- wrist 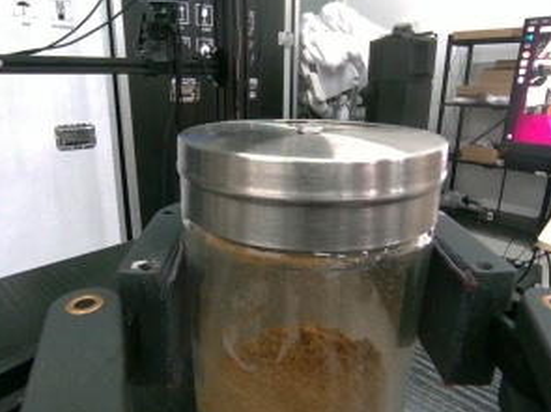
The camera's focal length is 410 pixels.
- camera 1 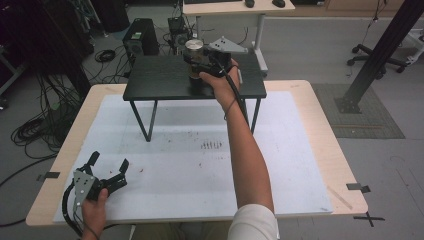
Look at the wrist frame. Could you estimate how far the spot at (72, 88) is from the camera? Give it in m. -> approximately 1.58 m
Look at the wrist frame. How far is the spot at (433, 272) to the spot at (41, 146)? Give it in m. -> approximately 1.77 m
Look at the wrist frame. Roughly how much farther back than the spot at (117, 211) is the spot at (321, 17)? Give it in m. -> approximately 0.80 m
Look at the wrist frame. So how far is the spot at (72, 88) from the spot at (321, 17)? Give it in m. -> approximately 1.70 m
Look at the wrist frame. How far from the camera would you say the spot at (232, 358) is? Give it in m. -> approximately 0.07 m
